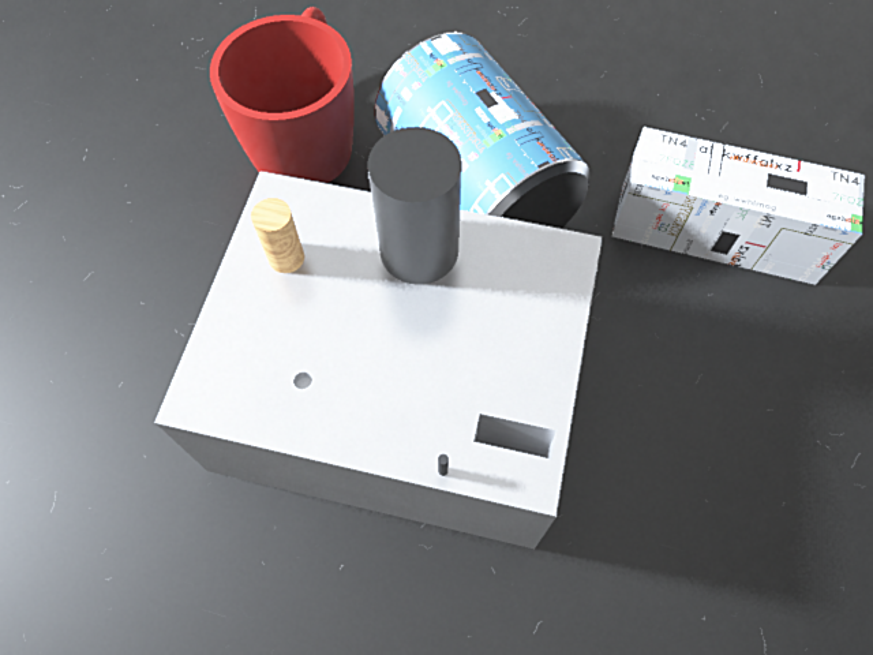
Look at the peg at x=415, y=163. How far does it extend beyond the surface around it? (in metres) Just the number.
0.06
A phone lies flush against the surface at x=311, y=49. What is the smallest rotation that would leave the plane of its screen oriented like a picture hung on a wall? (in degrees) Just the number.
4
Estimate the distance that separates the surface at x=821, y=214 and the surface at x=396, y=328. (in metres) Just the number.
0.22
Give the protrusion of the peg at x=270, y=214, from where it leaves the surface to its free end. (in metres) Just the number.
0.03
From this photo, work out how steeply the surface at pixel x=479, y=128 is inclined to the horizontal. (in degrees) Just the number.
16
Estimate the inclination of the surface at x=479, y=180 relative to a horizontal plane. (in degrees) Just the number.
41
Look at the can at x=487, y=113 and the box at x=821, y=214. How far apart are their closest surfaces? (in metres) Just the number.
0.02
